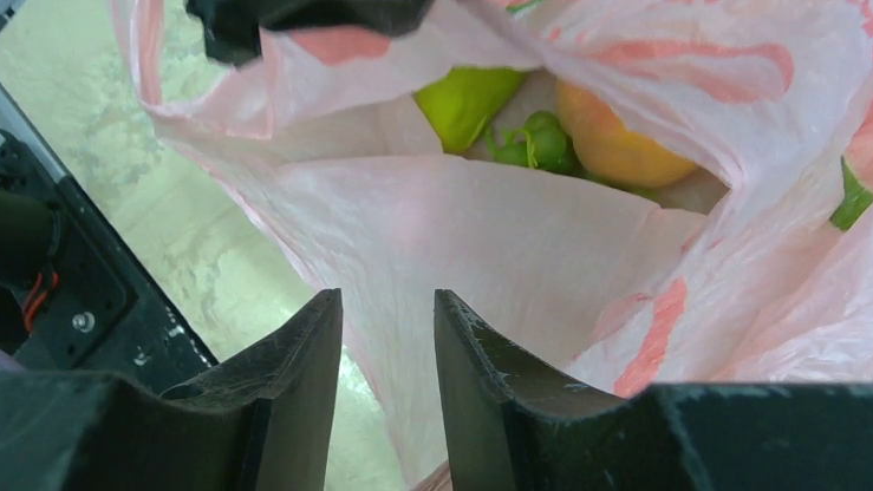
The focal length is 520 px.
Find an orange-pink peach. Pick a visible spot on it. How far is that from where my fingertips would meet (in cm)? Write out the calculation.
Where the fingertips would meet: pixel (385, 305), depth ≈ 14.8 cm
Orange-pink peach: pixel (613, 152), depth ≈ 23.5 cm
Forward = object depth - fingertip depth = 23.5 - 14.8 = 8.7 cm
Right of the fingertips ≈ 10.4 cm
Down from the fingertips ≈ -5.5 cm
Distance = √(forward² + right² + down²) = √(8.7² + 10.4² + (-5.5)²) = 14.6 cm
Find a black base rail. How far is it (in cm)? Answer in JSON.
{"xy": [88, 302], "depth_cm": 34.7}
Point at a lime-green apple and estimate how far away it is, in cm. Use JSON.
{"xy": [467, 103], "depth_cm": 27.6}
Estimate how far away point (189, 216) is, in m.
0.35
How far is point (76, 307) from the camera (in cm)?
35.0
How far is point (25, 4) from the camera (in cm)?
46.6
